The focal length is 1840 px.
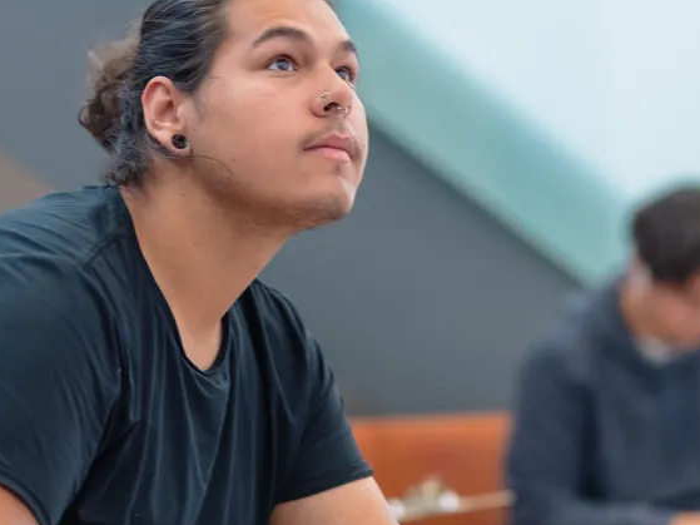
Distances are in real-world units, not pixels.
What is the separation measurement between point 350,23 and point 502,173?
40cm

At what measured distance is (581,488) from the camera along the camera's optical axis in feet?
9.17

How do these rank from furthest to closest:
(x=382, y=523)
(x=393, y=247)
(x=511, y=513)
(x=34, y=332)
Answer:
(x=393, y=247) → (x=511, y=513) → (x=382, y=523) → (x=34, y=332)

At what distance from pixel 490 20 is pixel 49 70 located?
792 mm

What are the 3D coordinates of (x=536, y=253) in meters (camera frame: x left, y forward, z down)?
(-0.34, 3.34, -0.02)

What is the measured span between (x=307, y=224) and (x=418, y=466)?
1.81 metres

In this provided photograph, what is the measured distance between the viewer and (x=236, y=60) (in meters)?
1.31

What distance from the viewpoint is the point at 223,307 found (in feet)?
4.41

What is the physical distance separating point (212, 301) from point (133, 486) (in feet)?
0.51

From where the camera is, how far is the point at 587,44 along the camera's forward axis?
11.0 feet

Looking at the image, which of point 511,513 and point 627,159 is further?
point 627,159

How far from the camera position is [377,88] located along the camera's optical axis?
10.2 ft

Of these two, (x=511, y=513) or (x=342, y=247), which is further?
(x=342, y=247)

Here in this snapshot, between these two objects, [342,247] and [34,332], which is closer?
[34,332]

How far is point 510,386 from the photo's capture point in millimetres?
3608

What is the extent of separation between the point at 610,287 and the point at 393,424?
18.2 inches

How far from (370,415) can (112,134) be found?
2261 mm

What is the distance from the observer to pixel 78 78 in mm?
2934

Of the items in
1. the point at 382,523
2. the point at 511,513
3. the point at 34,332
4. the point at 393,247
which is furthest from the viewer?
the point at 393,247

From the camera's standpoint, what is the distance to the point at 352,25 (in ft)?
10.1

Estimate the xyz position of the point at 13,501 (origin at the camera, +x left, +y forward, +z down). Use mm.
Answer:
(196, 1093, 140)

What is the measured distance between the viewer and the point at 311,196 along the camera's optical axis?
128cm

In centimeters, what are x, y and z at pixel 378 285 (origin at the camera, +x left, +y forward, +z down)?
(-5, 332, 4)
